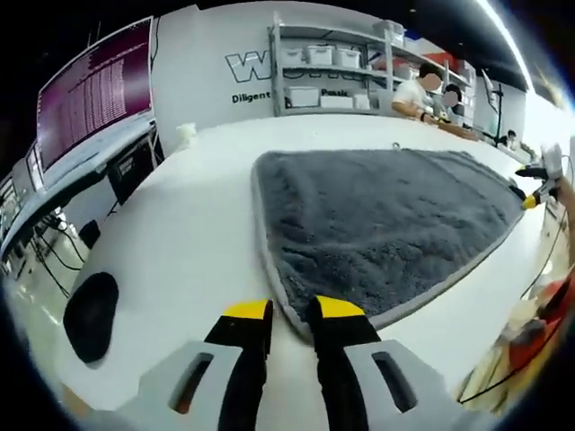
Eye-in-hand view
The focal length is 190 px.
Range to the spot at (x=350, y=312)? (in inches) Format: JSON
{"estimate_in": 3.4}

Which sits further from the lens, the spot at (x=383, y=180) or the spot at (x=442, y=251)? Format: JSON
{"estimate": "spot at (x=383, y=180)"}

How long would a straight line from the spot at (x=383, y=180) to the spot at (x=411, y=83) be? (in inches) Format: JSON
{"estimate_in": 67.2}

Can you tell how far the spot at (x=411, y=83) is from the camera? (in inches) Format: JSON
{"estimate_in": 45.0}

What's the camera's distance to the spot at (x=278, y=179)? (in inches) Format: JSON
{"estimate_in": 10.7}

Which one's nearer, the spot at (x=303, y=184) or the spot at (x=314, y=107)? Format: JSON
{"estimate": "spot at (x=303, y=184)"}

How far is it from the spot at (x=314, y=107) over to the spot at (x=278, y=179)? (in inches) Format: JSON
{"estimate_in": 92.1}

